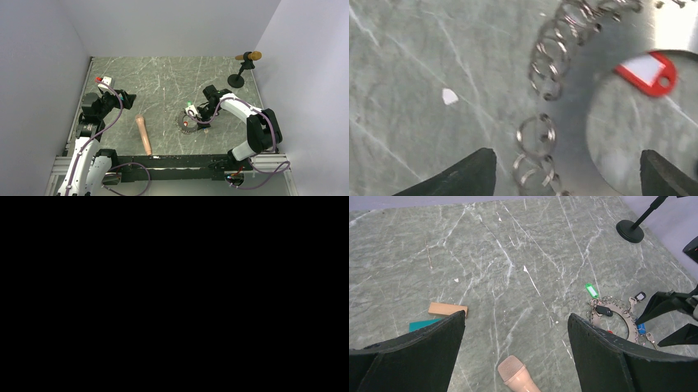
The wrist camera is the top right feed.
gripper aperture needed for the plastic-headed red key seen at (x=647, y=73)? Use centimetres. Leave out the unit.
2.7
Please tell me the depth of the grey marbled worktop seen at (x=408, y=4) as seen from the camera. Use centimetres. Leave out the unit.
20.0
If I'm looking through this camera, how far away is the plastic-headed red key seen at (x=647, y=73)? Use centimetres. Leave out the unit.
20.0
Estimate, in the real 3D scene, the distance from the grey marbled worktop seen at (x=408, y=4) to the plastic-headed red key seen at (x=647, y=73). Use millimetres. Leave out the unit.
136
